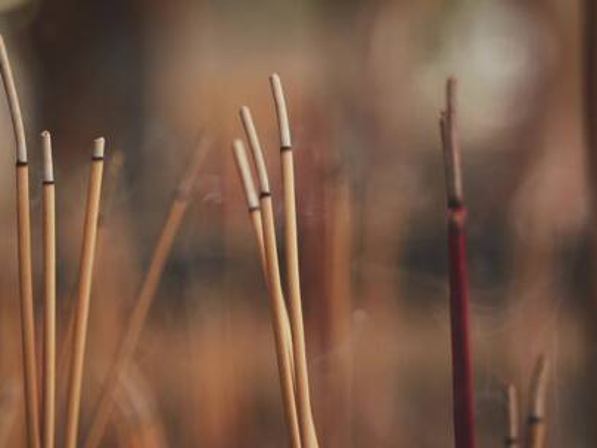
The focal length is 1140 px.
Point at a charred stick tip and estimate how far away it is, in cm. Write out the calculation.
Pixel: (280, 111)
Endpoints: (274, 74), (288, 148)
Span in pixels = √((288 - 274)² + (148 - 74)²) = 75 px
Physical span ≈ 1.9 cm
Depth = focal length × physical span / span in pixels = 1140 × 1.9 / 75 = 28.9 cm
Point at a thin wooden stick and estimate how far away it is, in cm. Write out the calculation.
Pixel: (270, 221)
Endpoints: (243, 106), (297, 428)
Span in pixels = √((297 - 243)² + (428 - 106)²) = 326 px
Physical span ≈ 8.4 cm
Depth = focal length × physical span / span in pixels = 1140 × 8.4 / 326 = 29.4 cm
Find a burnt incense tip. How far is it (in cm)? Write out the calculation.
Pixel: (451, 145)
Endpoints: (448, 78), (454, 205)
Span in pixels = √((454 - 448)² + (205 - 78)²) = 127 px
Physical span ≈ 3.1 cm
Depth = focal length × physical span / span in pixels = 1140 × 3.1 / 127 = 27.8 cm
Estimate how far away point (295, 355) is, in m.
0.297
